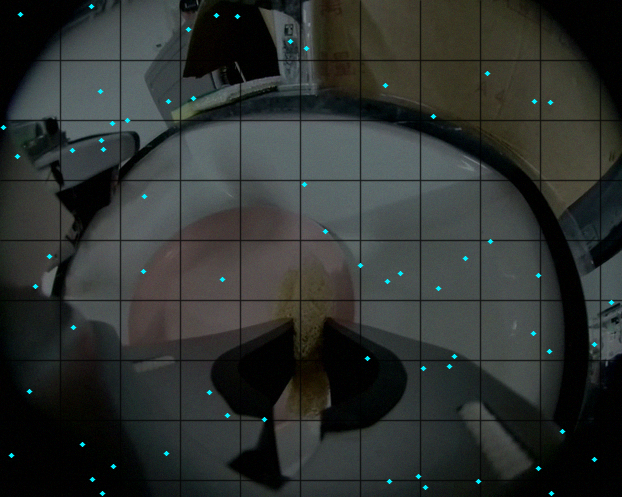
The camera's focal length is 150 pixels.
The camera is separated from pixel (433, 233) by 111 millimeters.
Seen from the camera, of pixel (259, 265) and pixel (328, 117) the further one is pixel (259, 265).
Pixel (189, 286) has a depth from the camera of 161 millimeters.
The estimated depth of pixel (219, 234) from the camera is 190 millimeters.
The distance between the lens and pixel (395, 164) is 99 millimeters.
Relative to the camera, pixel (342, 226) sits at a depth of 175 millimeters.
